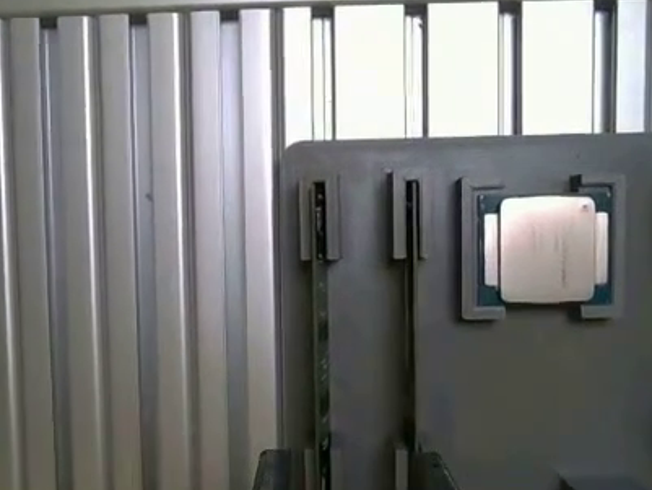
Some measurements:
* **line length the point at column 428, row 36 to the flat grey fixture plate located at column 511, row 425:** 170 mm
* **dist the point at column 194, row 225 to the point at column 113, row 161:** 47 mm
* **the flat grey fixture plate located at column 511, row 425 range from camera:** 271 mm
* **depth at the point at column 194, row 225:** 285 mm
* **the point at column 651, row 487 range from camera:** 269 mm
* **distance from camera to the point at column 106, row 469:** 282 mm
